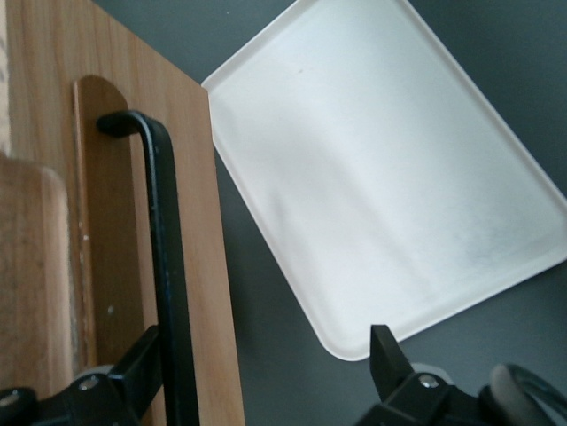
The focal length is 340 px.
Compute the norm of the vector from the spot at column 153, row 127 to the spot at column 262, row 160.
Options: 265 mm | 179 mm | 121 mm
265 mm
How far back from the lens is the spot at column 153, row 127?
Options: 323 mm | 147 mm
147 mm
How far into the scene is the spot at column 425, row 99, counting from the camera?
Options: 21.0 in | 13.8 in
13.8 in
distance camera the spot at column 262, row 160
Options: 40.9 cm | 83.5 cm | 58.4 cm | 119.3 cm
40.9 cm
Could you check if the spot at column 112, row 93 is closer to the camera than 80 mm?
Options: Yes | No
No
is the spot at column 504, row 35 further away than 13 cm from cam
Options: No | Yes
Yes
